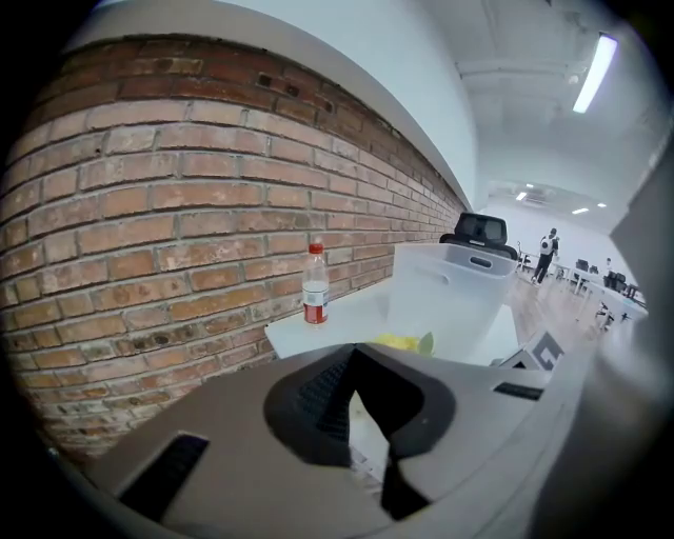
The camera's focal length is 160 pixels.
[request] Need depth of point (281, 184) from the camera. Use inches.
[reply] roughly 13.2 inches
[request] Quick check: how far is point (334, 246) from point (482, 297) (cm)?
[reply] roughly 40.5 centimeters
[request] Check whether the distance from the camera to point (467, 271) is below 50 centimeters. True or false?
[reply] true
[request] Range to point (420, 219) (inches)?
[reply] roughly 36.3 inches
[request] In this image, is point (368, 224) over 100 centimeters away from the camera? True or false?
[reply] false
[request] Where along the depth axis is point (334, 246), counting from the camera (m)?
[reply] roughly 0.499 meters
